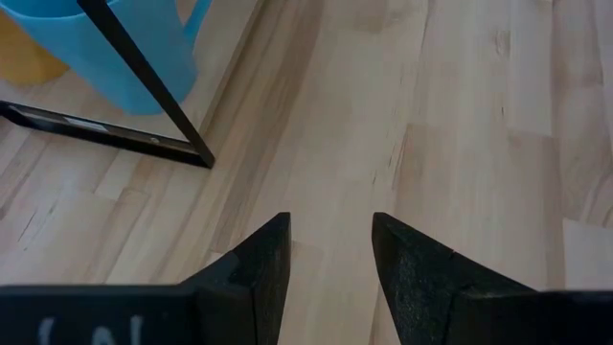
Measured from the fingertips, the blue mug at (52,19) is 176 millimeters away.
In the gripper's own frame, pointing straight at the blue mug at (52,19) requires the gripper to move up.
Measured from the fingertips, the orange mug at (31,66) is 291 millimeters away.
